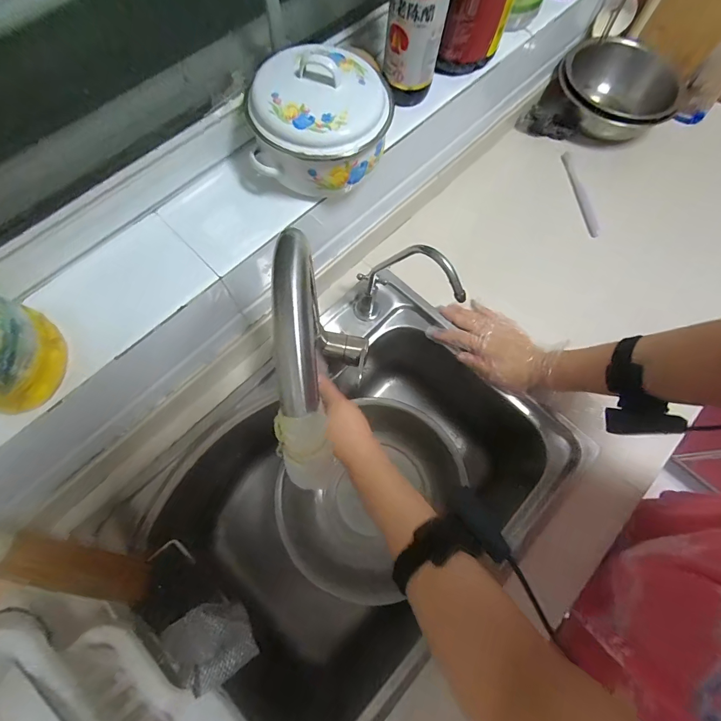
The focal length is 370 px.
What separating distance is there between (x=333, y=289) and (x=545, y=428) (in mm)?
389

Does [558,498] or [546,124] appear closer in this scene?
[558,498]

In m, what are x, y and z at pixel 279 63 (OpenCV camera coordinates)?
(-0.088, -0.323, 0.403)

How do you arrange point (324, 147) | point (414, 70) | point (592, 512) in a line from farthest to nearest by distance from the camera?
point (592, 512)
point (414, 70)
point (324, 147)

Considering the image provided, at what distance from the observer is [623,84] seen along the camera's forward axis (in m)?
0.775

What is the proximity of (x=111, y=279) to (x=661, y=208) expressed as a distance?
1.149m

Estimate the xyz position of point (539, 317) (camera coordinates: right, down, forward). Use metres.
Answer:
(0.500, -0.120, 1.031)

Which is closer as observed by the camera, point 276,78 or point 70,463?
point 276,78

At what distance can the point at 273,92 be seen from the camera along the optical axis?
382mm

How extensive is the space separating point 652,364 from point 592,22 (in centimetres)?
72.7

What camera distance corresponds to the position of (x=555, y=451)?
0.530 metres

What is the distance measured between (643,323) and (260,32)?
0.992 metres

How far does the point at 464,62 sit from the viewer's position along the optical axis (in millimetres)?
513

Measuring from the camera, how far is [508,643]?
0.288 metres

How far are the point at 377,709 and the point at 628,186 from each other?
111.3 centimetres

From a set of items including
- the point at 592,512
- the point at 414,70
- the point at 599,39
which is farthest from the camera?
the point at 599,39

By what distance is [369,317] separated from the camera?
0.598 meters

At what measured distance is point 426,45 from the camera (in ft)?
1.436

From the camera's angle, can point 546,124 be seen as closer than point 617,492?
No

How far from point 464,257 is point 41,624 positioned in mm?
1066

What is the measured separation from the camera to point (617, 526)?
1.629 ft

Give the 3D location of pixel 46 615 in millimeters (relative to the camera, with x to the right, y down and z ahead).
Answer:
(-392, 318, 462)

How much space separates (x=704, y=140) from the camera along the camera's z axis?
827 mm
